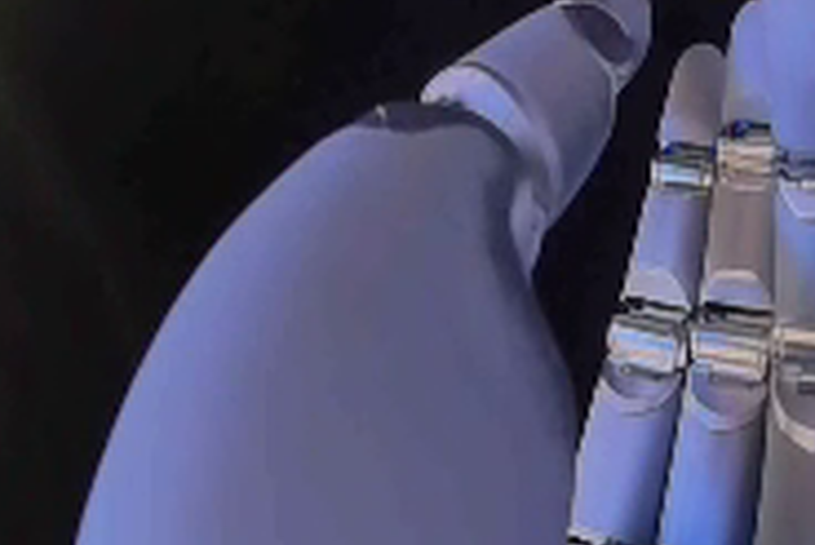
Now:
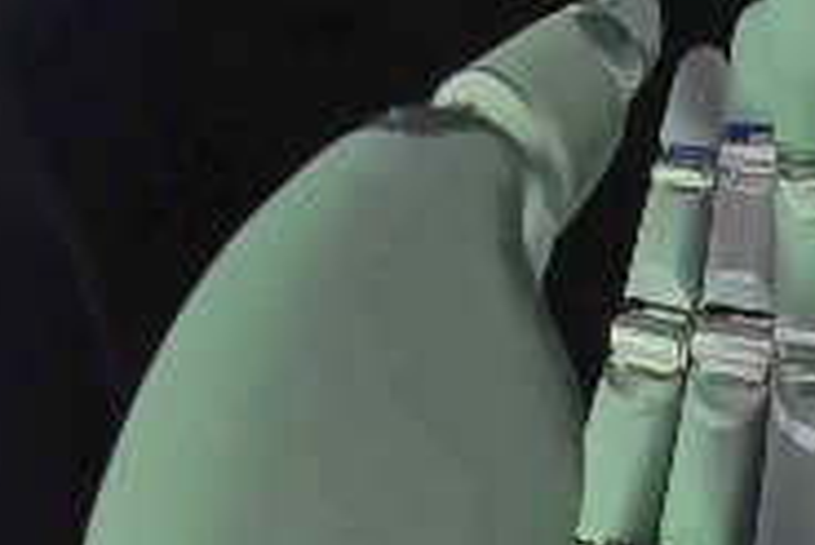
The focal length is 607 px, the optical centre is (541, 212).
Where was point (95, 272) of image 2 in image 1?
[116, 268]
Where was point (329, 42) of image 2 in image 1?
[351, 36]
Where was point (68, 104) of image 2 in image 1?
[89, 100]
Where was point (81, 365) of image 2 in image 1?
[103, 361]
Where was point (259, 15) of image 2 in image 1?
[280, 10]
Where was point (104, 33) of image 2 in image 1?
[124, 28]
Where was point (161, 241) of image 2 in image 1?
[183, 237]
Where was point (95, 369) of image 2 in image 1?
[116, 365]
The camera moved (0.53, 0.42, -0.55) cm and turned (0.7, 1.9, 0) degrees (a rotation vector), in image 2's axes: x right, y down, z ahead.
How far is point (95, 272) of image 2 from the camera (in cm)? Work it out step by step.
Same point in image 1: (116, 268)
Lens distortion: too large to triangulate
Depth ≈ 73.2 cm
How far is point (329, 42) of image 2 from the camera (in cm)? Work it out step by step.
Same point in image 1: (351, 36)
Lens distortion: too large to triangulate
Depth ≈ 76.7 cm
